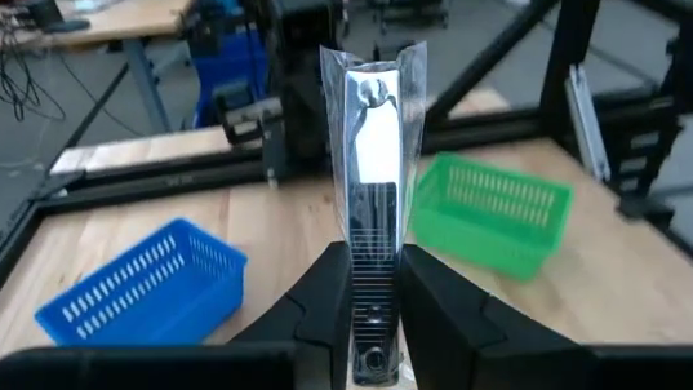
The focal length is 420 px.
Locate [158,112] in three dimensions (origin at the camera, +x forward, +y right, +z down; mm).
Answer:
(2185, -999, -435)

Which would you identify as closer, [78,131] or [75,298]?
[75,298]

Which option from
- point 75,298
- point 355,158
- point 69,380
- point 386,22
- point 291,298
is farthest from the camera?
point 386,22

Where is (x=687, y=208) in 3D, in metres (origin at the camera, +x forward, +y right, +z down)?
(1.706, 1.382, 0.055)

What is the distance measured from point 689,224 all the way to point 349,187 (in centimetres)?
202.9

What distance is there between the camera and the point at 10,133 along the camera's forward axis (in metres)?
2.617

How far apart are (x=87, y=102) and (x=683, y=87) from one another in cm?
332.5

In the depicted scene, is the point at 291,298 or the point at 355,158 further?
the point at 355,158

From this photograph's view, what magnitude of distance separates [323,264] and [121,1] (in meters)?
2.334

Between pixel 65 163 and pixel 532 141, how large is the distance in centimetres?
71.9

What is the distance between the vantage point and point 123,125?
8.540ft

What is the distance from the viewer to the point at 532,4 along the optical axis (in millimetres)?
516

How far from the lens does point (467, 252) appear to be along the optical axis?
17.13 inches

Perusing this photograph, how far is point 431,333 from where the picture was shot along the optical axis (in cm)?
7.6

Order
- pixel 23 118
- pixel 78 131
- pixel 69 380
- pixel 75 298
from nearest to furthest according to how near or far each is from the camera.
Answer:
pixel 69 380, pixel 75 298, pixel 78 131, pixel 23 118

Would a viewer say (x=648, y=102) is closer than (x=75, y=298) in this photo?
No

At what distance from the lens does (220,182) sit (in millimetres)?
571

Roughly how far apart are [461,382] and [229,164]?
580mm

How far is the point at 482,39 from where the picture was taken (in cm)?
338.3

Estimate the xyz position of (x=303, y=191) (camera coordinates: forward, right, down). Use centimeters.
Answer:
(55.9, -5.7, -0.4)

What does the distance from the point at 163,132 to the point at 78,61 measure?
2.070 metres

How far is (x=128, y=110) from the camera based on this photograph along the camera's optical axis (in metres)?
2.779

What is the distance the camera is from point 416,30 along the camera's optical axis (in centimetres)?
365.2
